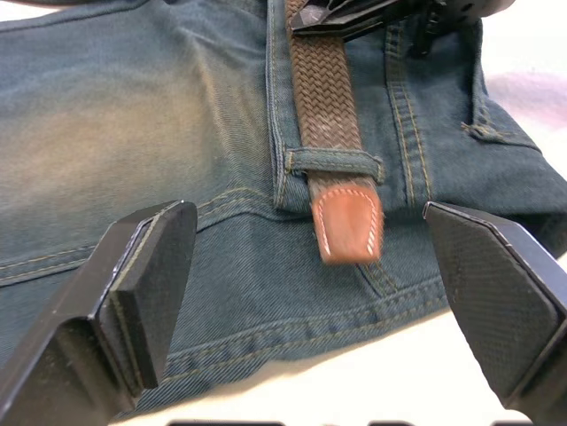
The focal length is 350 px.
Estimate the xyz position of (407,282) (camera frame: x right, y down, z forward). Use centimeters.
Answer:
(6.3, 3.5, 17.4)

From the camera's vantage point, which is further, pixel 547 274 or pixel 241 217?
pixel 241 217

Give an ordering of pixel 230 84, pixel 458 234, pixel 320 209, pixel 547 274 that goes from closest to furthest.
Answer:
1. pixel 547 274
2. pixel 458 234
3. pixel 320 209
4. pixel 230 84

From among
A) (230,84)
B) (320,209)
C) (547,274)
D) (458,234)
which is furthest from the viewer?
(230,84)

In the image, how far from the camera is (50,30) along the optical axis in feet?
0.835

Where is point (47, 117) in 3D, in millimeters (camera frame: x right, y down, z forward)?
(-151, -61, 224)

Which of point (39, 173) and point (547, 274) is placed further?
point (39, 173)

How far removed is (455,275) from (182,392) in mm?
125

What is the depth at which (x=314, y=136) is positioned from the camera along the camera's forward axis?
0.181 metres

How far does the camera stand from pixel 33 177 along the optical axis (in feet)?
0.668

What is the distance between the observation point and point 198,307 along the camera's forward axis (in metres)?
0.168

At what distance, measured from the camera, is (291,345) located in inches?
6.26

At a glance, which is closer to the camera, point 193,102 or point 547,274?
point 547,274

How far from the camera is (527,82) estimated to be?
0.828 feet

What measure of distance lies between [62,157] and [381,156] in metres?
0.189

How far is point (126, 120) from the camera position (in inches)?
8.75

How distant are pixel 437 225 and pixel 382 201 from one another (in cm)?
7.7

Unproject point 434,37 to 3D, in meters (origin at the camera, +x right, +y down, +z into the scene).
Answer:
(0.096, -0.110, 0.217)

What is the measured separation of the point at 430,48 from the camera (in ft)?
0.726

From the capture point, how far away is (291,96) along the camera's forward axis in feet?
0.653

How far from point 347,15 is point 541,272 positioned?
0.602 ft

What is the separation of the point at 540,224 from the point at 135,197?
0.701 ft

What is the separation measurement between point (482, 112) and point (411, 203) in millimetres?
77
